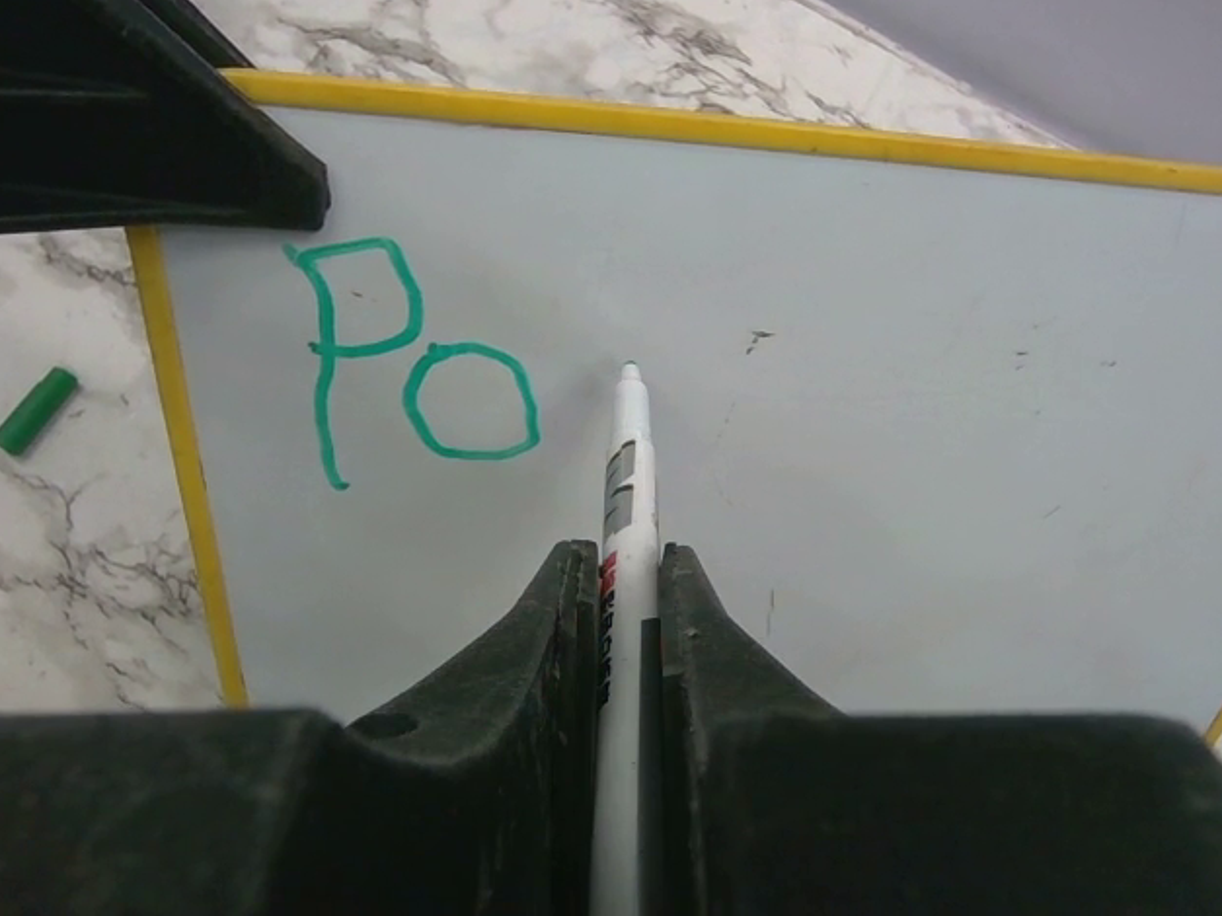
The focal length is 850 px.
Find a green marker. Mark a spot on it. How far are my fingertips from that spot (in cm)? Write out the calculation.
Where the fingertips would meet: at (635, 565), depth ≈ 14.9 cm
Green marker: at (47, 396), depth ≈ 36.1 cm
Forward = object depth − fingertip depth = 36.1 − 14.9 = 21.2 cm
Right of the fingertips ≈ -26.2 cm
Down from the fingertips ≈ -4.5 cm
Total distance = √(forward² + right² + down²) = √(21.2² + (-26.2)² + (-4.5)²) = 34.0 cm
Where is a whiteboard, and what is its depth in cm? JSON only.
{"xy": [1033, 392], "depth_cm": 22.9}
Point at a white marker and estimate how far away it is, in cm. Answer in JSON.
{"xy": [626, 513], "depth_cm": 15.1}
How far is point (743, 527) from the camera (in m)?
0.24
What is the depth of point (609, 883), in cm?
9.8
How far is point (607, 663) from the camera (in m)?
0.12
